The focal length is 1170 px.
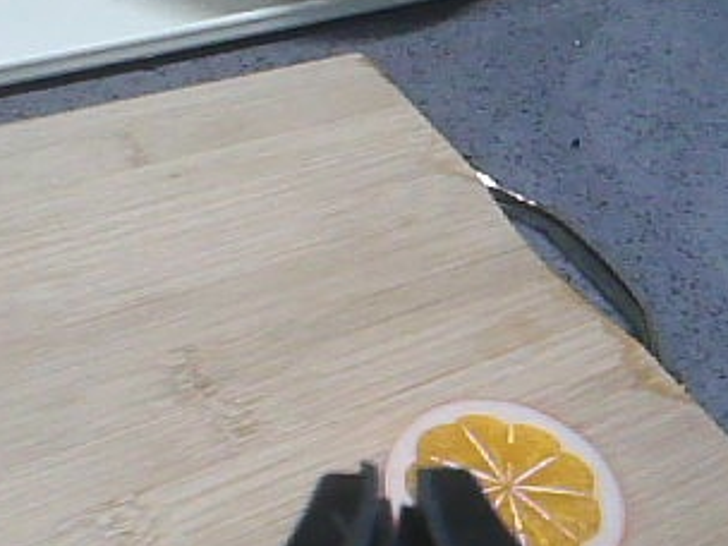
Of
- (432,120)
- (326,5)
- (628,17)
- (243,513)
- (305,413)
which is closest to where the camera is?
(243,513)

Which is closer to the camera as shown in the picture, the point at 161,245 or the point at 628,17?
the point at 161,245

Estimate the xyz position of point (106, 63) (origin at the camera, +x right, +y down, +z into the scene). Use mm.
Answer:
(-92, -75, 425)

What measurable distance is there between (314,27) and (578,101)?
0.11 meters

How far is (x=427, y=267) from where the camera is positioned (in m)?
0.35

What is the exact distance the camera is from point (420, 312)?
332 mm

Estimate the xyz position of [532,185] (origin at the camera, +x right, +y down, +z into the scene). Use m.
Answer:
(0.059, -0.030, 0.407)

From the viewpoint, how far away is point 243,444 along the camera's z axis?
0.955ft

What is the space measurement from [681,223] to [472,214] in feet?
0.27

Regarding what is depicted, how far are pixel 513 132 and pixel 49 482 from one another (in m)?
0.22

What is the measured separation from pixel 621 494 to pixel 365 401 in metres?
0.07

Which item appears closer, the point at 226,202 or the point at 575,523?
the point at 575,523

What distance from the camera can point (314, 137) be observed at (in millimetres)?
388

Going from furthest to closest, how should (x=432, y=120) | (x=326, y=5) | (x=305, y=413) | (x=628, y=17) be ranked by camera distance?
(x=628, y=17)
(x=326, y=5)
(x=432, y=120)
(x=305, y=413)

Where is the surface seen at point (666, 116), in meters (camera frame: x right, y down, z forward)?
(0.116, -0.060, 0.448)

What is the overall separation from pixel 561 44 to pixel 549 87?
34mm

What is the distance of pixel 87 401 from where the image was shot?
296 mm

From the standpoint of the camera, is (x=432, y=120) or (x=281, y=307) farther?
(x=432, y=120)

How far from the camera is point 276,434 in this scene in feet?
0.97

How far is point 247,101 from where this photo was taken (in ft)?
1.31

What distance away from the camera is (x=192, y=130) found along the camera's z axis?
1.259 ft

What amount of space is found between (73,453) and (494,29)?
0.901ft

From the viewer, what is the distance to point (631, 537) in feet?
0.93
